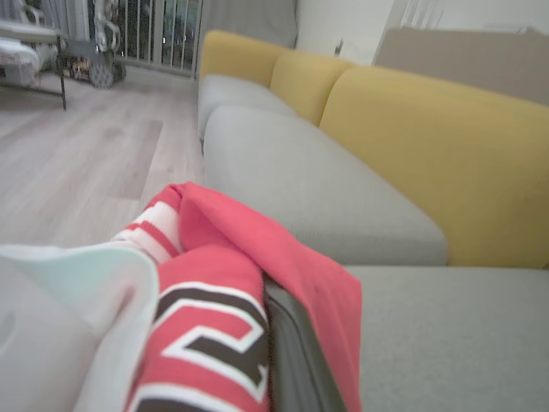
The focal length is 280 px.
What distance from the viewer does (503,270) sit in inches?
24.24

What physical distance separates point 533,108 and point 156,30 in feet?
11.805

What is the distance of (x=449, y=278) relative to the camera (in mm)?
538

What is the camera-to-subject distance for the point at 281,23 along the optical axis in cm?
298.0

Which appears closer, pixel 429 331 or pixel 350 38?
pixel 429 331

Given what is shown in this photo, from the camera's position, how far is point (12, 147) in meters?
1.253

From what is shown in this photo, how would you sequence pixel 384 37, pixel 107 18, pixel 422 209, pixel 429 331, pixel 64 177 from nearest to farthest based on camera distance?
pixel 429 331 < pixel 422 209 < pixel 64 177 < pixel 384 37 < pixel 107 18

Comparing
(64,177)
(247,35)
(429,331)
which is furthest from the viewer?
(247,35)

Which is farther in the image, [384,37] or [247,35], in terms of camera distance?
[247,35]

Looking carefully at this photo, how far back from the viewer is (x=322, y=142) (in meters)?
1.155

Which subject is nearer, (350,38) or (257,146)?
(257,146)

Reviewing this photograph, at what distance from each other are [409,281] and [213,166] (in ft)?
2.338

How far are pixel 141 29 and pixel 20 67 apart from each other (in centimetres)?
150.5

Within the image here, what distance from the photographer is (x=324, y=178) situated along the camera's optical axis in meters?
0.819

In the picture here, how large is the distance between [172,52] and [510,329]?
3.795 m

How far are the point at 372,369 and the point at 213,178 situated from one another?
73.4 centimetres

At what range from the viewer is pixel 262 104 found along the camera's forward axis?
164.2 cm

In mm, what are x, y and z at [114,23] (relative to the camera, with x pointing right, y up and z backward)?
(-1476, 1681, -2508)

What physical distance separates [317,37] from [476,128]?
2155mm

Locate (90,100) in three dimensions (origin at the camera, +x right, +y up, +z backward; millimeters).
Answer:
(-1439, 819, -2128)

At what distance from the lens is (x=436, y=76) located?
4.100 feet

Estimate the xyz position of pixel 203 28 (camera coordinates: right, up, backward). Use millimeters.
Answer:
(-757, 1906, -3005)

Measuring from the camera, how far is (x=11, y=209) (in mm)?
904
